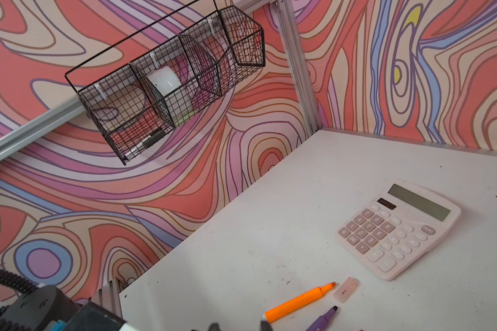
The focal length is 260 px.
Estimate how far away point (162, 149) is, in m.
0.644
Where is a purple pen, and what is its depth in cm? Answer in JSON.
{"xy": [317, 328], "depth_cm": 35.0}
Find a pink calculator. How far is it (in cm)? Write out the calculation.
Pixel: (406, 220)
Endpoints: (362, 261), (433, 192)
Size in pixels = sqrt((433 - 362)**2 + (261 - 192)**2) = 99 px
True size ~ 15.0 cm
Depth = focal length * true size / size in pixels = 260 * 15.0 / 99 = 39.4 cm
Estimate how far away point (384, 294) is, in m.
0.358
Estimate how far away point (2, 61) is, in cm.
46.2
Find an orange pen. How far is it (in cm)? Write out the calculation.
Pixel: (312, 295)
Endpoints: (265, 319), (335, 283)
Size in pixels = sqrt((335 - 265)**2 + (319 - 283)**2) = 79 px
True size ~ 11.9 cm
Depth = focal length * true size / size in pixels = 260 * 11.9 / 79 = 39.2 cm
